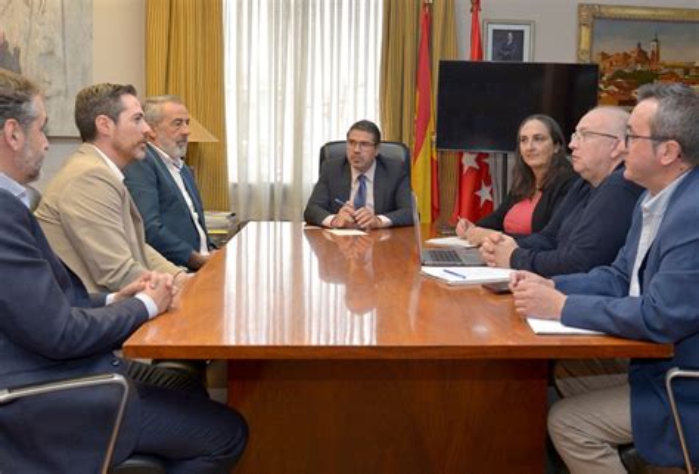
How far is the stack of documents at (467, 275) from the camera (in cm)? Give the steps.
Opposite edges: (421, 272), (513, 272)
Real size ≈ 29.5 cm
Size in pixels = 513 − 421 = 92 px
Focal length ≈ 750 px
Distance from the camera = focal length × real size ÷ size in pixels = 750 × 29.5 ÷ 92 = 240.5 cm
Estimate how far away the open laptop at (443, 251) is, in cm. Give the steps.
Opposite edges: (410, 199), (485, 264)
Real size ≈ 37.1 cm
Size in pixels = √((485 − 410)² + (264 − 199)²) = 99 px
Distance from the camera = focal length × real size ÷ size in pixels = 750 × 37.1 ÷ 99 = 281.1 cm
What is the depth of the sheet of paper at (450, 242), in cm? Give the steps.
Opposite edges: (425, 242), (474, 244)
Real size ≈ 22.6 cm
Size in pixels = √((474 − 425)² + (244 − 242)²) = 49 px
Distance from the camera = focal length × real size ÷ size in pixels = 750 × 22.6 ÷ 49 = 345.9 cm
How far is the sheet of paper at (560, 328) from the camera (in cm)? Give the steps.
Opposite edges: (528, 325), (604, 333)
Real size ≈ 17.8 cm
Size in pixels = √((604 − 528)² + (333 − 325)²) = 76 px
Distance from the camera = focal length × real size ÷ size in pixels = 750 × 17.8 ÷ 76 = 175.7 cm
